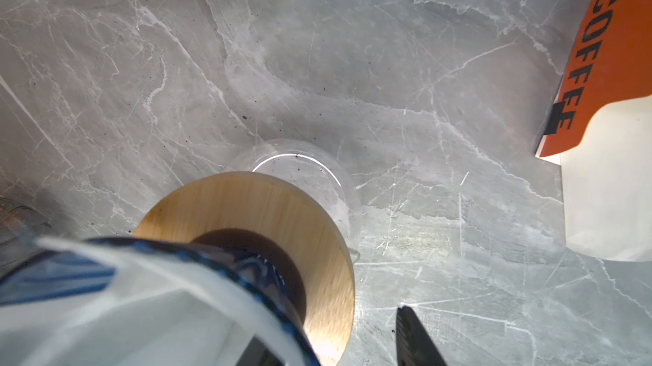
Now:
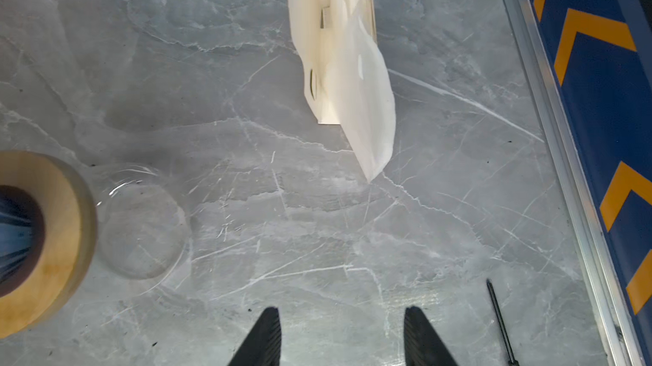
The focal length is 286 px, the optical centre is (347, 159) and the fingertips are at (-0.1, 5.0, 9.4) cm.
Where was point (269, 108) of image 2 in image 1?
[478, 115]
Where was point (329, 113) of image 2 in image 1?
[557, 155]
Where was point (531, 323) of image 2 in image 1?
out of view
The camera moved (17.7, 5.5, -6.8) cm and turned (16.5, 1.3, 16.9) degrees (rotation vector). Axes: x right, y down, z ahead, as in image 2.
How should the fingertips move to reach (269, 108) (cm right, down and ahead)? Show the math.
In image 1: (478, 115)
Lens distortion: small
Corrected for the turn = (478, 115) rotated by (-16.5, -1.3, -16.9) degrees = (462, 162)
Parallax in x = 462 - 269 = 193 px
Pixels from centre = 462 - 347 = 115 px
Depth = (focal length * move right - pixels from centre * move ahead) / parallax = (286 * 17.7 - 115 * (-6.8)) / 193 = (5062.2 - (-782)) / 193 = 5844.2 / 193 = 30.3 cm
Right of the camera ~ -8.2 cm
Down from the camera ~ -5.0 cm
From the fingertips = (right, down, depth) - fingertips = (-8.2, -5.0, 30.3) - (-0.1, 5.0, 9.4) = (-8.1, -10.0, 20.9) cm
If I closed now, would that point be between the fingertips? no
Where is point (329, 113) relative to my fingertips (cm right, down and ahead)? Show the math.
In image 1: (557, 155)
Lens distortion: small
Corrected for the turn = (557, 155) rotated by (-16.5, -1.3, -16.9) degrees = (550, 177)
Parallax in x = 550 - 329 = 221 px
Pixels from centre = 550 - 347 = 203 px
Depth = (focal length * move right - pixels from centre * move ahead) / parallax = (286 * 17.7 - 203 * (-6.8)) / 221 = (5062.2 - (-1380.4)) / 221 = 6442.6 / 221 = 29.2 cm
Right of the camera ~ -1.8 cm
Down from the camera ~ -4.4 cm
From the fingertips = (right, down, depth) - fingertips = (-1.8, -4.4, 29.2) - (-0.1, 5.0, 9.4) = (-1.7, -9.4, 19.8) cm
If I closed now, would that point be between the fingertips? no
